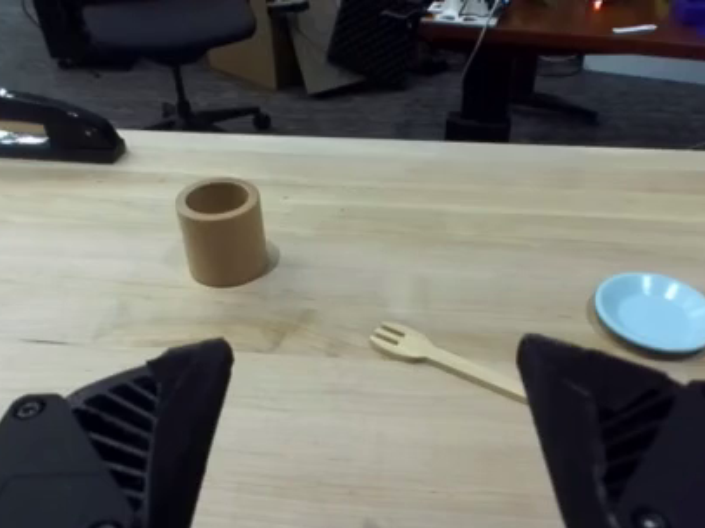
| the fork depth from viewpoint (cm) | 41.0 |
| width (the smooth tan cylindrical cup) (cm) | 5.5 |
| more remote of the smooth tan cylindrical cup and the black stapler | black stapler |
